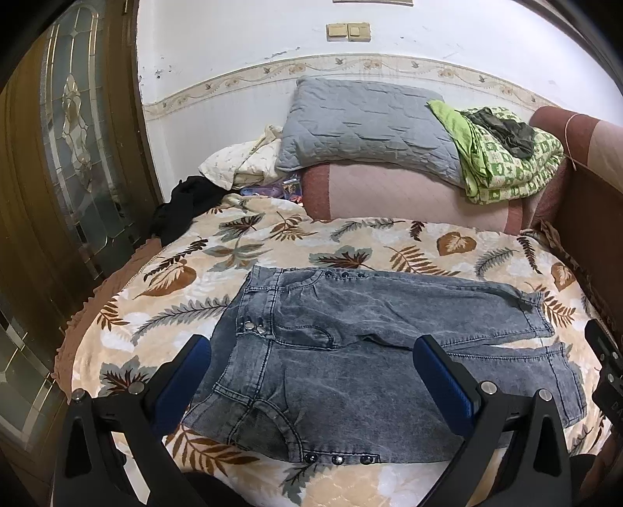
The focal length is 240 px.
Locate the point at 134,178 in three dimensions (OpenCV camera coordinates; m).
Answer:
(-0.904, -0.461, 0.920)

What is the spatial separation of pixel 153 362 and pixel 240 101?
1038 millimetres

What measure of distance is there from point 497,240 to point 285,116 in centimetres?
92.6

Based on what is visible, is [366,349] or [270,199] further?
[270,199]

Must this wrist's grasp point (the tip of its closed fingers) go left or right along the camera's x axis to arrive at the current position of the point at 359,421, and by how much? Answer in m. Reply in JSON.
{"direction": "right", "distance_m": 0.059}

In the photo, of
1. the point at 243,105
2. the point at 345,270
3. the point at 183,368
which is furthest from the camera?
the point at 243,105

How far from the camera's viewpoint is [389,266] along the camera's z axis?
520 millimetres

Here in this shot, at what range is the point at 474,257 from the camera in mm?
524

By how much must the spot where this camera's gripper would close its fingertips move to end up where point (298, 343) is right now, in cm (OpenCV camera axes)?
(-1.9, 7.9, 22.2)

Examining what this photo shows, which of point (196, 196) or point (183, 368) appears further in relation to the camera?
point (196, 196)

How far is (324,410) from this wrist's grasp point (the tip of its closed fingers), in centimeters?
18.2

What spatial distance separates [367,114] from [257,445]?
0.829 metres

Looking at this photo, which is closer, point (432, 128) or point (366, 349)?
point (366, 349)

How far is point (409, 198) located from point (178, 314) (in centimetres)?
69.8

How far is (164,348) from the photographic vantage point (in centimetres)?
35.4

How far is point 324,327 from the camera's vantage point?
1.177ft

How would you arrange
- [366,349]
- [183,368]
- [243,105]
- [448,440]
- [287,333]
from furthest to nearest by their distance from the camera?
1. [243,105]
2. [287,333]
3. [366,349]
4. [448,440]
5. [183,368]

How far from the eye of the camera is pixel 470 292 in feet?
1.341

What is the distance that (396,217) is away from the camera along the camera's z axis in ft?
2.323

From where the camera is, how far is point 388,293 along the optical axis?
44.2 cm

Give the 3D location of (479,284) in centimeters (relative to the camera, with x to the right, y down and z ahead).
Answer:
(35.8, 3.4, 41.5)

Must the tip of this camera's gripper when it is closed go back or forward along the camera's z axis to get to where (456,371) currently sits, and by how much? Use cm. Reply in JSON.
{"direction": "back", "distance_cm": 5.5}

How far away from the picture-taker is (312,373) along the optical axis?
0.297 meters

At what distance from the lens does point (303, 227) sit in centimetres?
70.1

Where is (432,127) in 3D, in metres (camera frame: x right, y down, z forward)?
(0.372, -0.430, 0.568)

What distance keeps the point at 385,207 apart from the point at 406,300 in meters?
0.377

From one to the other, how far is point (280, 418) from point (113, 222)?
3.789 ft
